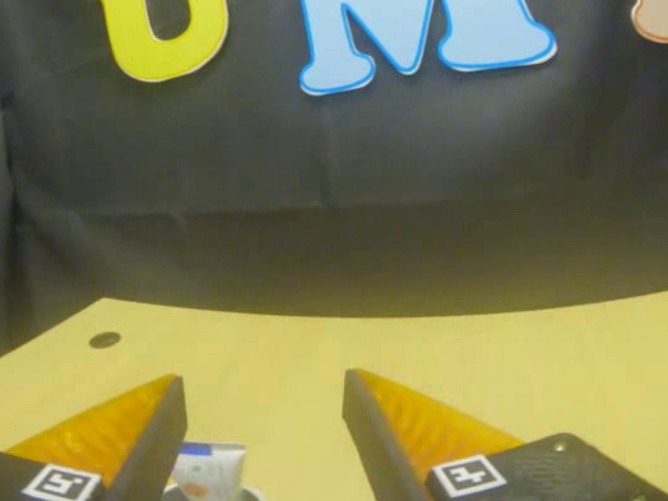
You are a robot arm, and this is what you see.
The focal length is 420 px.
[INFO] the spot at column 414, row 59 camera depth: 19.5 inches.
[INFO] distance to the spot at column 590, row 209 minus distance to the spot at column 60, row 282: -16.1 inches.
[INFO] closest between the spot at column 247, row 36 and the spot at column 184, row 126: The spot at column 247, row 36.
